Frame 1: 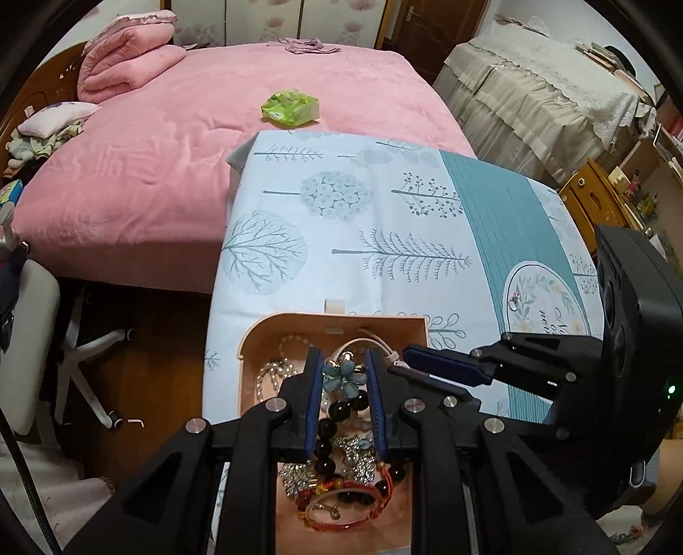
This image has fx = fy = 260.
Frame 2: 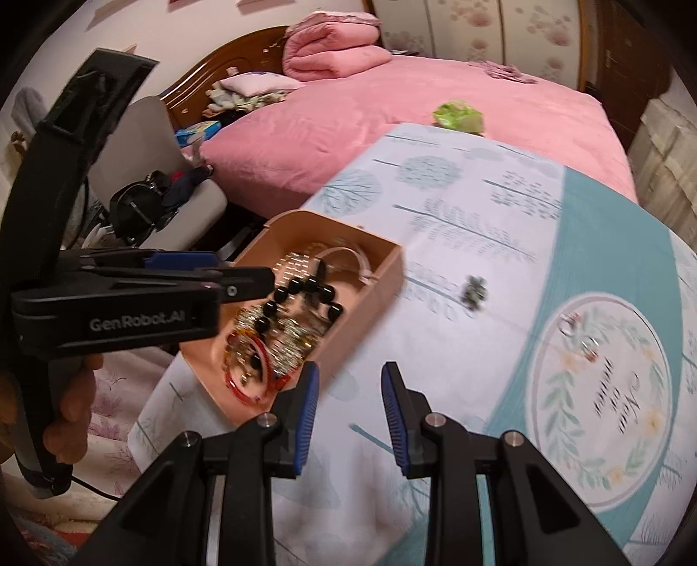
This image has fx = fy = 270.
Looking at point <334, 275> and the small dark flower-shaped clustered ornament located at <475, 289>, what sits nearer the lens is the small dark flower-shaped clustered ornament located at <475, 289>.
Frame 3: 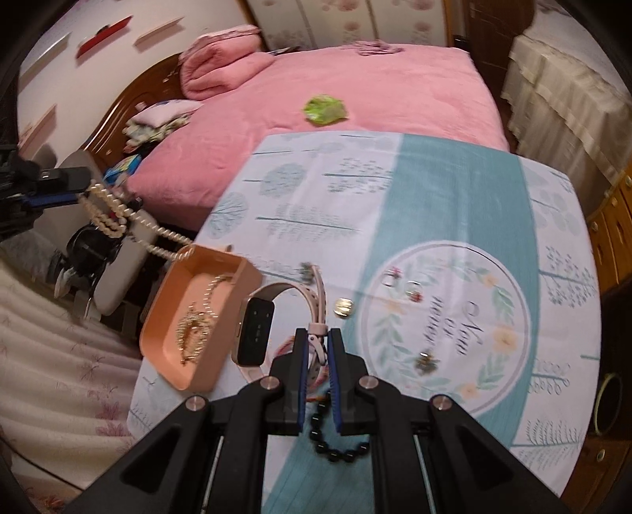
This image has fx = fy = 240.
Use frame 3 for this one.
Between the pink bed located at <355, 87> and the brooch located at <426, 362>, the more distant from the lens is the pink bed.
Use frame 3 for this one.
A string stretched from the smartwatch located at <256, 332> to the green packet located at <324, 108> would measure 71 centimeters.
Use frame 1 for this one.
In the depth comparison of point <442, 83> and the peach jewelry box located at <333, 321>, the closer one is the peach jewelry box located at <333, 321>.
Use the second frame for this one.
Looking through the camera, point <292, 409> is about 8 centimeters away.
